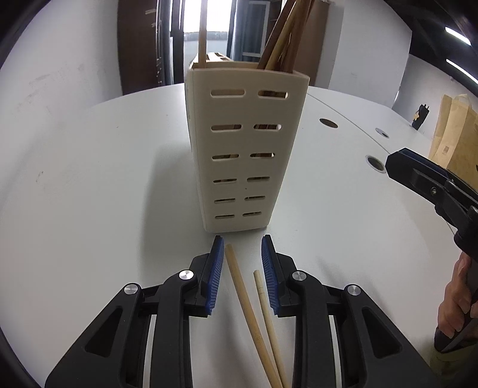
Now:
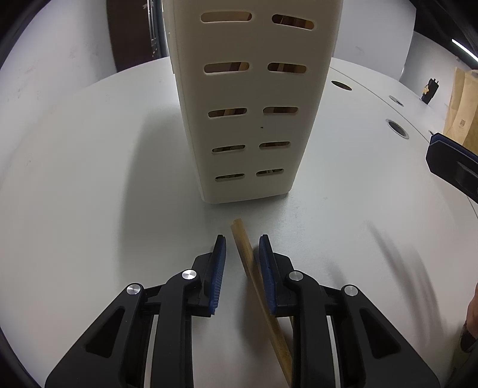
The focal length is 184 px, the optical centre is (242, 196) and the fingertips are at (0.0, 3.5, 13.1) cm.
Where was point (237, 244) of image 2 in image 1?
[228, 263]
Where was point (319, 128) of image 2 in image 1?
[301, 165]
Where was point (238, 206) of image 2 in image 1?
[231, 235]
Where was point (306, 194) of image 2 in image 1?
[281, 226]
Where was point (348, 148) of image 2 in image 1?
[324, 186]
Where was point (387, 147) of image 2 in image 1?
[362, 182]
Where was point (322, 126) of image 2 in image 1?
[304, 162]
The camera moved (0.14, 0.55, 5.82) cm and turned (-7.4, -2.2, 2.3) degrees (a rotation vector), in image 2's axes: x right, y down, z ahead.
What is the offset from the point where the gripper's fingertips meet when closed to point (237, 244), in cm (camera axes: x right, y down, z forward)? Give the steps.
In image 1: (228, 263)
Lens distortion: too large to triangulate
Depth ≈ 11.9 cm
Right of the camera = (x - centre x) × depth / focal length = (237 - 242) × 11.9 / 184 = -0.3 cm
Down from the camera = (y - centre y) × depth / focal length = (244 - 196) × 11.9 / 184 = 3.1 cm
From the fingertips = (right, down, depth) - fingertips = (-0.3, 3.1, 11.9) - (0.0, 3.5, 13.1) = (-0.3, -0.4, -1.2) cm
Would closing now pinch that exact spot? yes
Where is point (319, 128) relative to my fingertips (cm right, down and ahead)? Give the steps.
In image 1: (301, 165)
Lens distortion: too large to triangulate
Depth ≈ 20.7 cm
Right of the camera ≈ 9.8 cm
Down from the camera ≈ -8.6 cm
From the fingertips = (right, down, depth) - fingertips = (9.8, -8.6, 20.7) - (0.0, 3.5, 13.1) = (9.8, -12.1, 7.6) cm
Would closing now pinch that exact spot? no
